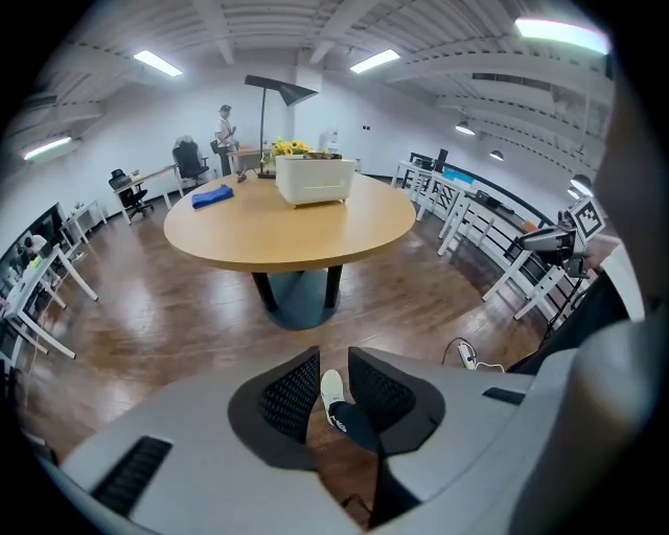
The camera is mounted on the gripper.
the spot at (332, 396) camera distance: 0.598 metres
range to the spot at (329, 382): 0.648 metres
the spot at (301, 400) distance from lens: 0.074 metres
